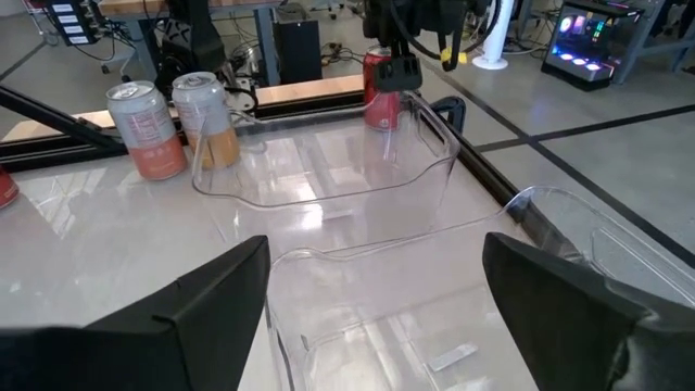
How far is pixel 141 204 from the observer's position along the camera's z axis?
0.46m

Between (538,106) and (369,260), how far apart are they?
8.267ft

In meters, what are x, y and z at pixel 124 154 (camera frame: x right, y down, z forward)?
(-0.351, -0.062, 0.553)

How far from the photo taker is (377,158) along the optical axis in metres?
0.53

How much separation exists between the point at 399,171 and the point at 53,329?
0.48 meters

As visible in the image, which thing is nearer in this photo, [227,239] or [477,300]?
[477,300]

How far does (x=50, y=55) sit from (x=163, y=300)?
180.71 inches

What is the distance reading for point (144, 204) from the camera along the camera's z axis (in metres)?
0.46

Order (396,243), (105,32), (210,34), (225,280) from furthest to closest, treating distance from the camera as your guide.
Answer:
(105,32) → (210,34) → (396,243) → (225,280)

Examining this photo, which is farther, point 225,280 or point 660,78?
point 660,78

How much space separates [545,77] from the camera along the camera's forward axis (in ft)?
9.25

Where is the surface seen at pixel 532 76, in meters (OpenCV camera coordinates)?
(1.500, -0.953, 2.844)

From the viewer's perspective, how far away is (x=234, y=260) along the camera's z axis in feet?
0.28

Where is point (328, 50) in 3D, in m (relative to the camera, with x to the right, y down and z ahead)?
(-0.168, -1.280, 3.144)

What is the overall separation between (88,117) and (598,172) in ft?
7.12

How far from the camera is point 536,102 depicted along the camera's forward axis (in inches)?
98.03

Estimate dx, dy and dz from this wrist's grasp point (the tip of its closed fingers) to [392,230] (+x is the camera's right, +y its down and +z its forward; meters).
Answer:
(0.042, 0.024, 0.302)

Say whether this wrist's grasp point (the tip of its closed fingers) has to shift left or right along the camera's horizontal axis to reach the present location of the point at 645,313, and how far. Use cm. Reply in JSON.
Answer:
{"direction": "right", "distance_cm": 4.3}

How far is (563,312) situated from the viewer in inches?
2.93

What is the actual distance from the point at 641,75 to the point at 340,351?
3.60m

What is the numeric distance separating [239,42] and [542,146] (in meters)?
2.46

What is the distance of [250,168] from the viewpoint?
1.692 ft

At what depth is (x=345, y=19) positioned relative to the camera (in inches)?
153.62

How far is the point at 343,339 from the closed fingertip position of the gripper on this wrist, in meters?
0.23

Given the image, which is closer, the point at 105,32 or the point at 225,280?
the point at 225,280

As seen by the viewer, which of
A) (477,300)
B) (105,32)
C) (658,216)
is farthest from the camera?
(105,32)

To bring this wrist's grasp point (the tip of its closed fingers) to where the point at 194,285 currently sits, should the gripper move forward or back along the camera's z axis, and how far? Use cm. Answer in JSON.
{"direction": "back", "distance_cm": 3.7}
